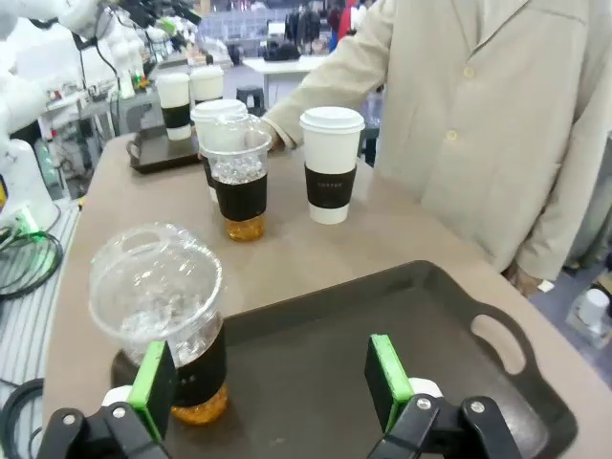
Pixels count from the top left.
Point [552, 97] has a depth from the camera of 34 centimeters.
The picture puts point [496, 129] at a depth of 42 centimeters.
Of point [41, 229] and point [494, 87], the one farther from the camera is point [41, 229].
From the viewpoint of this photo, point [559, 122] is 35 centimeters away.
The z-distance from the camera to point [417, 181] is 58 centimeters.
